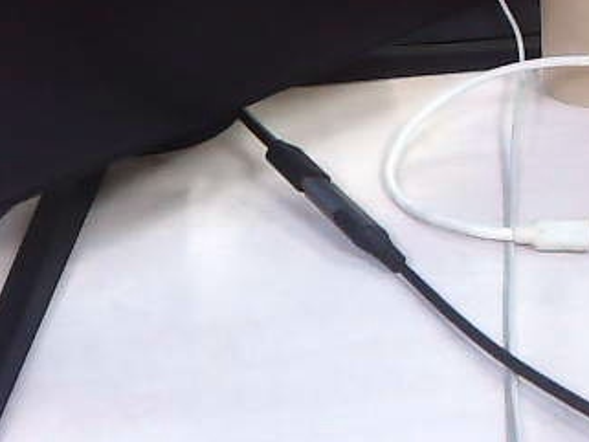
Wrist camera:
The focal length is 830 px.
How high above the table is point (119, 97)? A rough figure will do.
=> 72 mm.
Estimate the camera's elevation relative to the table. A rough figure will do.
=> 222 mm.
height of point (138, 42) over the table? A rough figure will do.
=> 92 mm.
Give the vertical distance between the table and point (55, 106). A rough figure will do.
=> 77 mm.
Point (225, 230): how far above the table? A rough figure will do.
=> 0 mm.
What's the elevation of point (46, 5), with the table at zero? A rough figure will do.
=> 117 mm.
